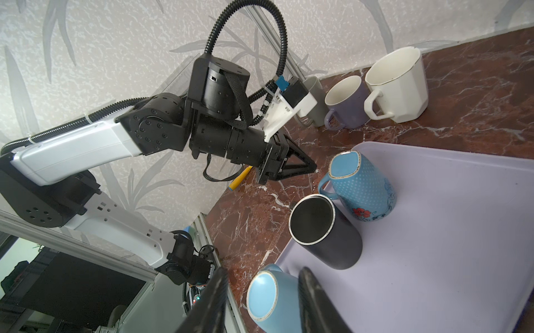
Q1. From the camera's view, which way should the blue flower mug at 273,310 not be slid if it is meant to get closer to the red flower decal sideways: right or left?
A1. left

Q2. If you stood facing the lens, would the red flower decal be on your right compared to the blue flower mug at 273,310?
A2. no

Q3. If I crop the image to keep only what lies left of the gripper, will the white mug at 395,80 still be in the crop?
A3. no

